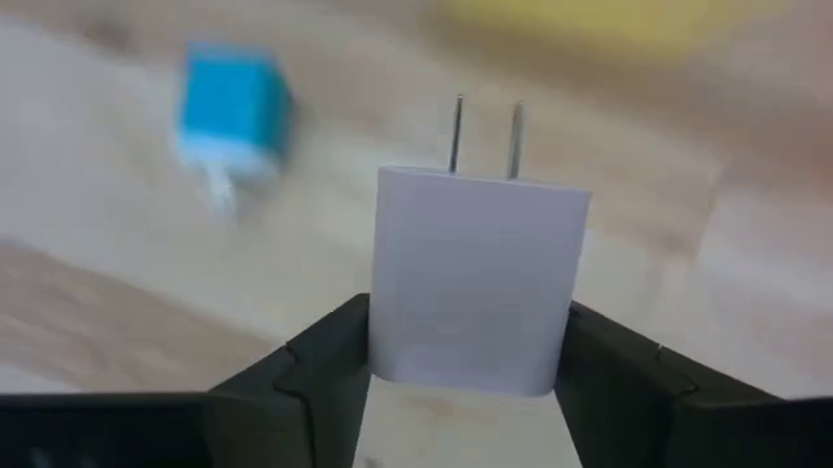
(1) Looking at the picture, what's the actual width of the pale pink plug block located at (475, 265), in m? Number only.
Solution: 0.040
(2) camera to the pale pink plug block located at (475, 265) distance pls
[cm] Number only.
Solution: 8.2
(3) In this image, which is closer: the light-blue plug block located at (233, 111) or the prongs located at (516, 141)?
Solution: light-blue plug block
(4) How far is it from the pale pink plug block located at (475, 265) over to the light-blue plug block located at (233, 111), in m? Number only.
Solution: 0.111
